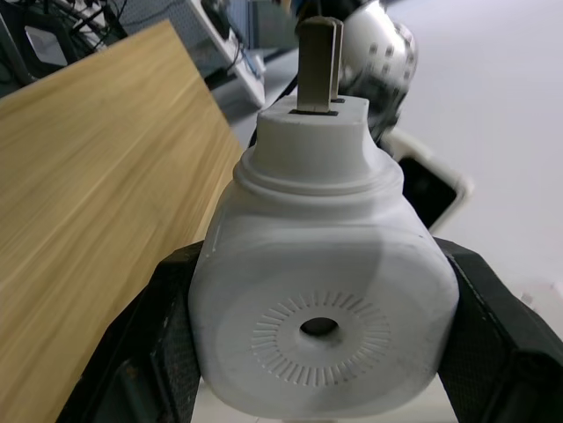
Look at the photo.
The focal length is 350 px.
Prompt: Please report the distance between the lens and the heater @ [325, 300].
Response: Looks like 7.0 cm.

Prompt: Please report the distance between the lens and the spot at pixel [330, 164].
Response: Looks like 6.5 cm.

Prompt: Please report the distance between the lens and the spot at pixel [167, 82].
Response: Looks like 48.7 cm.

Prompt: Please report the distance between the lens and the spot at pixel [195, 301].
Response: Looks like 6.9 cm.

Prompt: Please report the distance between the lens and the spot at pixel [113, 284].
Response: Looks like 32.0 cm.

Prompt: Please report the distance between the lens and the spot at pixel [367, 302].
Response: Looks like 7.0 cm.

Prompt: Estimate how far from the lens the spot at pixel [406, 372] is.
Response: Its depth is about 7.7 cm.

